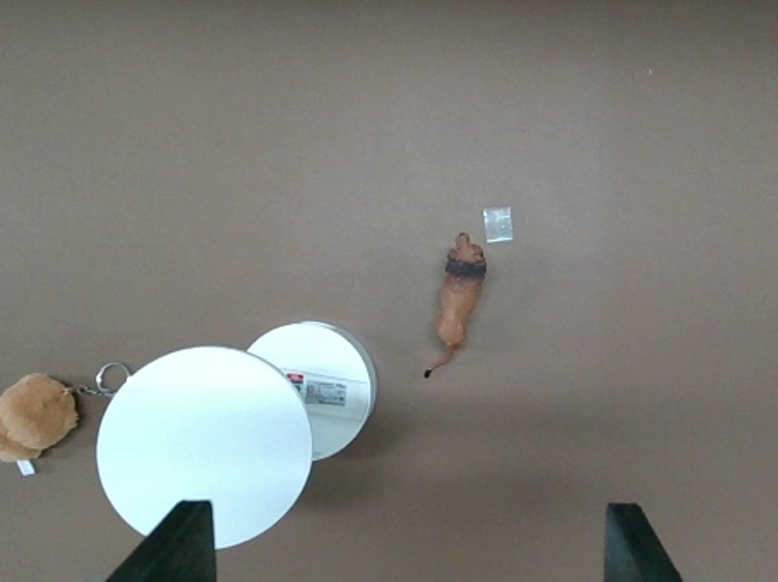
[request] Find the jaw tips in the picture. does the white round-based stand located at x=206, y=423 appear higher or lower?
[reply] The white round-based stand located at x=206, y=423 is higher in the picture.
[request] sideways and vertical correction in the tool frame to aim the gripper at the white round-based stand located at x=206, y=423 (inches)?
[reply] The gripper should go 5.1 in to the left and 1.8 in down.
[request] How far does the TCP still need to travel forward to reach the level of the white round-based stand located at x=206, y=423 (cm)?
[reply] Looks like 20.7 cm.
